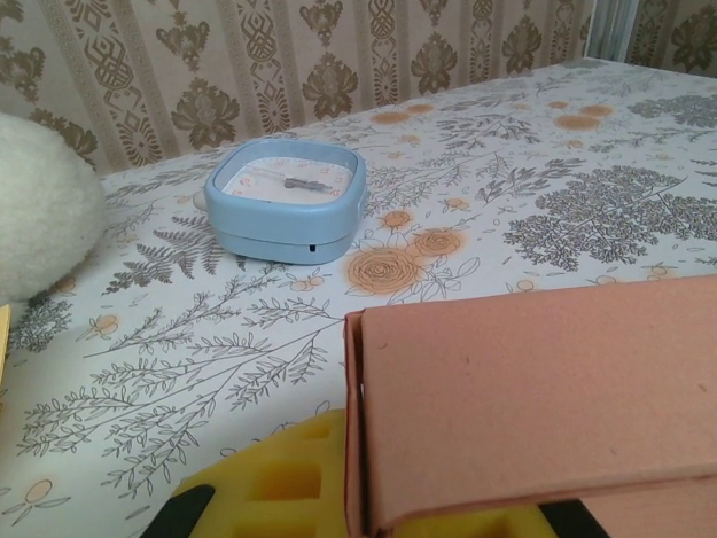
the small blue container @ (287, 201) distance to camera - 26.5 cm
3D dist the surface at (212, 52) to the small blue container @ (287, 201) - 26.3 cm
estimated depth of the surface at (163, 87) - 43.2 cm
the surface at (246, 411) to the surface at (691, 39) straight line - 69.0 cm
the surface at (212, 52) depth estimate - 43.6 cm
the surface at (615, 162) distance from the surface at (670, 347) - 33.4 cm
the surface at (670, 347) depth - 6.2 cm
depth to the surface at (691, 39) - 55.6 cm
